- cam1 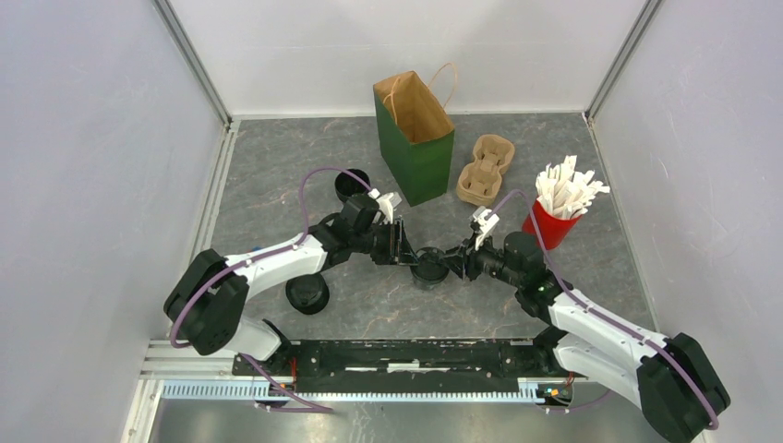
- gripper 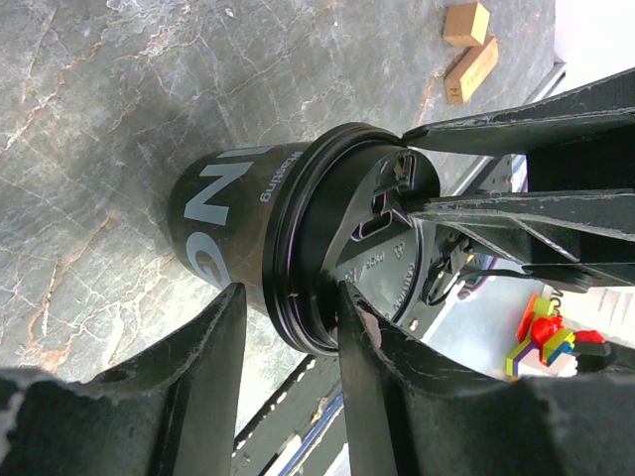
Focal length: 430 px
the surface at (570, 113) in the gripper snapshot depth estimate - 6.2 inches
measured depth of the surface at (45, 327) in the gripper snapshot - 6.9 inches
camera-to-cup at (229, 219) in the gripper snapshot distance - 6.2 inches
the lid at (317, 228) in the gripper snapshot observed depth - 5.4 inches
